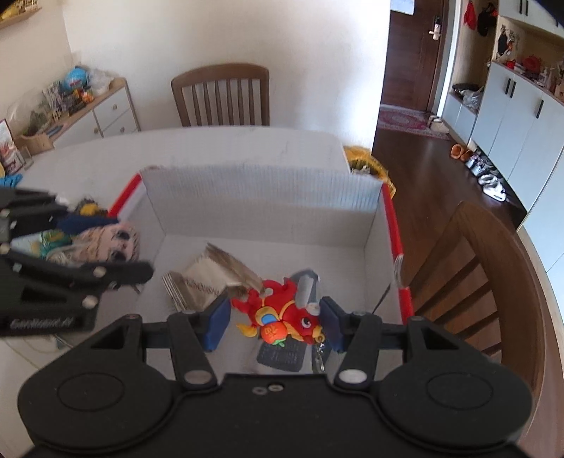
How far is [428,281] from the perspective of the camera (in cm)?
51.2

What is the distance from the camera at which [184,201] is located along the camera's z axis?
0.982ft

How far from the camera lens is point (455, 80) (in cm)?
184.9

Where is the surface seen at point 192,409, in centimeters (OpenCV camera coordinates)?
(-1.8, 3.6, 4.5)

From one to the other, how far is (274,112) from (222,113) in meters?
0.253

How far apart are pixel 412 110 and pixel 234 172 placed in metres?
2.960

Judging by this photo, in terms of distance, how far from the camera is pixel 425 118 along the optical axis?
227.0 centimetres

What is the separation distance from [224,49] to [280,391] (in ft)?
4.171

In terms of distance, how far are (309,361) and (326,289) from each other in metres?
0.116

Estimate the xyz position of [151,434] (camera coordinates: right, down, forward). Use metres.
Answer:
(-0.024, 0.037, 0.036)

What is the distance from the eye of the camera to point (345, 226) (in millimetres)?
295

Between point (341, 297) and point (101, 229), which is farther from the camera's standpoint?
point (341, 297)

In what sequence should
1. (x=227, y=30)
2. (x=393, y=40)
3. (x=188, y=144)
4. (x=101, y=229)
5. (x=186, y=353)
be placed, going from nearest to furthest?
(x=186, y=353), (x=101, y=229), (x=188, y=144), (x=227, y=30), (x=393, y=40)

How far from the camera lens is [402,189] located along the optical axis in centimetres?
156.9

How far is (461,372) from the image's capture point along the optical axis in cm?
5.0

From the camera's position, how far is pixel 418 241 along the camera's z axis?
4.210ft

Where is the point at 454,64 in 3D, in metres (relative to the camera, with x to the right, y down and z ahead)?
(1.772, -1.768, 1.721)

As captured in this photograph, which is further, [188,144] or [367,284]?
[188,144]

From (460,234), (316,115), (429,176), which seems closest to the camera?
(460,234)

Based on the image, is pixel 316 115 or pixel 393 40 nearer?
pixel 316 115

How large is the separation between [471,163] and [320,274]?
2206 mm

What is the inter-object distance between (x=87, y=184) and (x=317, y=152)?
0.494 m

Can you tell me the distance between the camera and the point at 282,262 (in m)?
0.312
